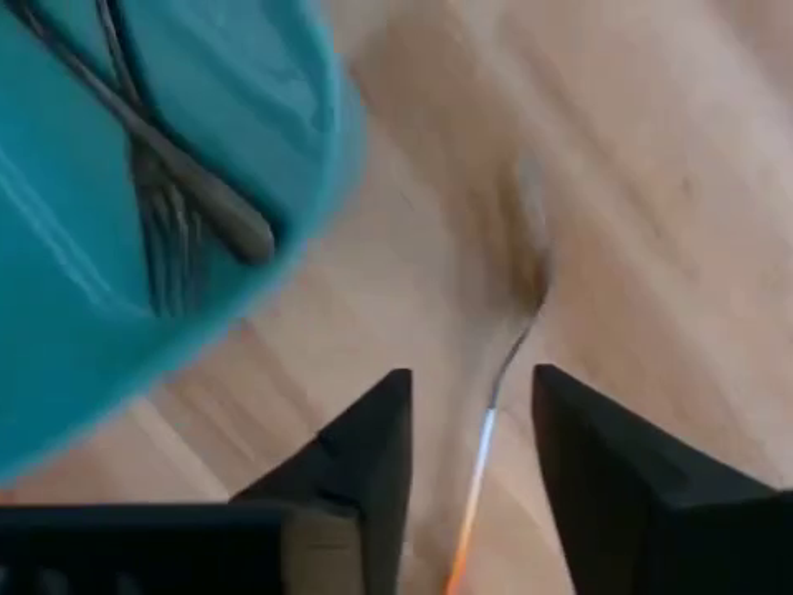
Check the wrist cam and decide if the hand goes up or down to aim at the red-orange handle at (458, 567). Nudge it down.
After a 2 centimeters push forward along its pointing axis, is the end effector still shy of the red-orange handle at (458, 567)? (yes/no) yes
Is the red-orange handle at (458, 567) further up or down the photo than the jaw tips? In the photo, the red-orange handle at (458, 567) appears further down.
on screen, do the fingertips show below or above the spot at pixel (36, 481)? In the 2D image, the fingertips are above the spot at pixel (36, 481).
